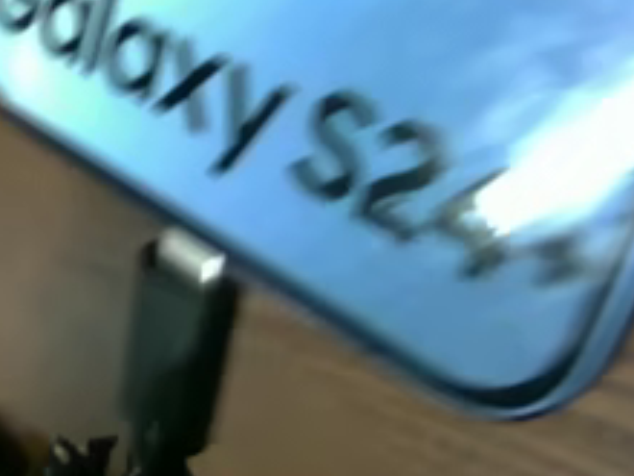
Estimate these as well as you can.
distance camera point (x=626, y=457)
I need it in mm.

265 mm

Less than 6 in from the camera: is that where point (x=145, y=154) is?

yes

